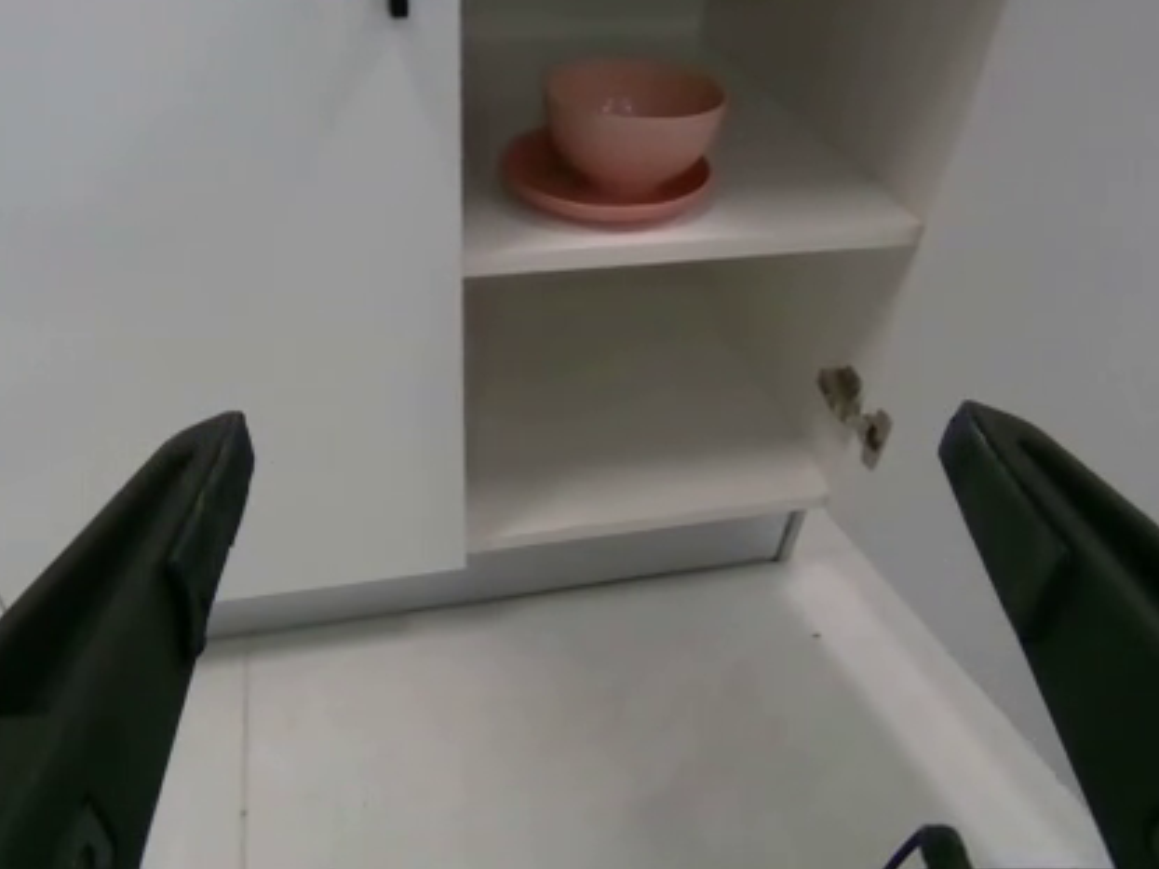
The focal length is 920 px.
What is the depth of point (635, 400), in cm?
96.3
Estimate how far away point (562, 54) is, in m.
0.950
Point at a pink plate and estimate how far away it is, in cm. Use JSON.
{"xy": [551, 188], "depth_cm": 68.8}
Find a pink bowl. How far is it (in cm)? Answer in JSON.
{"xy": [643, 143], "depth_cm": 66.5}
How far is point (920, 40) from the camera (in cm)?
67.8
